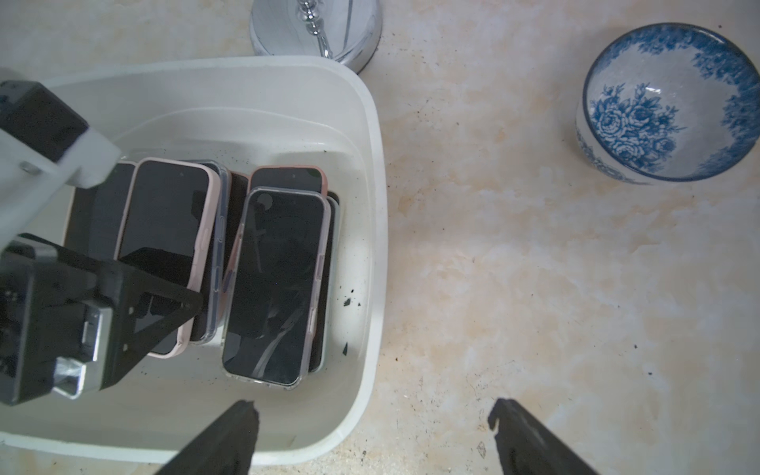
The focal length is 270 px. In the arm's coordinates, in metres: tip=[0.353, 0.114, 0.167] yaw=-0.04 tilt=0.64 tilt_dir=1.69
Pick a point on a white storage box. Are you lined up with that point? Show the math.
White storage box: pixel (380, 246)
Where the gripper would land, going straight down: (396, 339)
Error right in the picture ≈ -0.007 m
Error up in the picture ≈ 0.066 m
Picture right, in the arm's axes = (cos(yaw), sin(yaw)) = (cos(-0.04), sin(-0.04)) = (0.999, -0.040)
Picture up, in the arm's axes = (-sin(yaw), cos(yaw)) = (0.040, 0.999)
Move = error right * picture right + error up * picture up = -0.007 * (0.999, -0.040) + 0.066 * (0.040, 0.999) = (-0.004, 0.066) m
New position = tip + move = (0.353, 0.114) + (-0.004, 0.066) = (0.349, 0.180) m
Distance to move = sqrt((-0.004)^2 + 0.066^2) = 0.066 m
Lined up (within 0.02 m)? 0.066 >= 0.02, so no
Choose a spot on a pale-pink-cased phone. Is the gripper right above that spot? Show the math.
Pale-pink-cased phone: pixel (165, 230)
Where the gripper would land, going straight down: (396, 339)
Error right in the picture ≈ -0.190 m
Error up in the picture ≈ 0.085 m
Picture right, in the arm's axes = (cos(yaw), sin(yaw)) = (cos(-0.04), sin(-0.04)) = (0.999, -0.040)
Picture up, in the arm's axes = (-sin(yaw), cos(yaw)) = (0.040, 0.999)
Move = error right * picture right + error up * picture up = -0.190 * (0.999, -0.040) + 0.085 * (0.040, 0.999) = (-0.186, 0.093) m
New position = tip + move = (0.353, 0.114) + (-0.186, 0.093) = (0.167, 0.207) m
Distance to move = sqrt((-0.186)^2 + 0.093^2) = 0.208 m
Lined up (within 0.02 m)? 0.208 >= 0.02, so no
